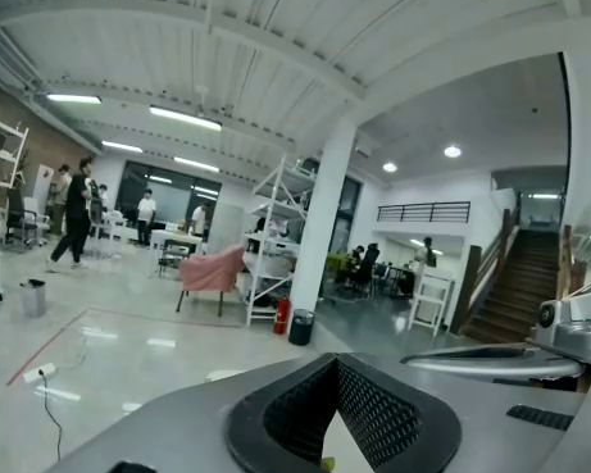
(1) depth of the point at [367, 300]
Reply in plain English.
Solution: Estimated at 3.11 m.
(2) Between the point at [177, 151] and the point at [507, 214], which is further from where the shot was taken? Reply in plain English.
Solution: The point at [177, 151] is further away.
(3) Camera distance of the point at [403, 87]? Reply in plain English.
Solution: Approximately 1.38 m.
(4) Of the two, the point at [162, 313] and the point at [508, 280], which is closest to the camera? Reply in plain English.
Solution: The point at [162, 313] is nearer the lens.
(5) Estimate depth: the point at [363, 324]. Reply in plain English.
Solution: Depth: 1.86 m.
